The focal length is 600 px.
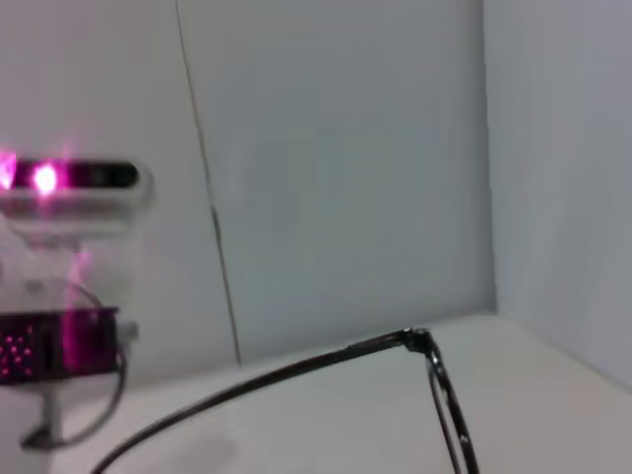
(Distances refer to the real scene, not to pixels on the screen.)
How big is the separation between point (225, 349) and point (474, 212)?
1.343 ft

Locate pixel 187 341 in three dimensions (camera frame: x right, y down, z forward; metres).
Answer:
(-0.188, 0.142, 0.831)

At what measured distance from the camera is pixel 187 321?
82.5cm

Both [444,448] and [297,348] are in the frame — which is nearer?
[444,448]

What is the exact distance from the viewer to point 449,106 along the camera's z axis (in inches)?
32.79

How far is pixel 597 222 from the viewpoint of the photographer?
2.137 ft

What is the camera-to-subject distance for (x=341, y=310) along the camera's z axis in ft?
2.861

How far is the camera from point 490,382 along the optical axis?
716 millimetres

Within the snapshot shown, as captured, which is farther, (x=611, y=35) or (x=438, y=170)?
(x=438, y=170)

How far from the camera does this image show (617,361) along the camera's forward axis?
664 millimetres

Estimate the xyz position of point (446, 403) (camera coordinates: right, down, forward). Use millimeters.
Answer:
(139, 185, 674)

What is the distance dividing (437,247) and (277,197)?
24.9cm

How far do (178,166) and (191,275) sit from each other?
148 millimetres

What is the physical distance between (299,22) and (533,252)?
0.418 metres

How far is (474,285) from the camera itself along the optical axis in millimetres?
902

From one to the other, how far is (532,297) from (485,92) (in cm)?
28.9

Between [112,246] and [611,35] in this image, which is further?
[112,246]

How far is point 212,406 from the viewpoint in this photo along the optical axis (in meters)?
0.741

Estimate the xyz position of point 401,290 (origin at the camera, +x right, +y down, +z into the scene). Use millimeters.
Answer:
(116, 77, 883)

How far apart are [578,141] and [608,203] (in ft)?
0.252

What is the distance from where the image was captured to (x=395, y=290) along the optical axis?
2.891 ft
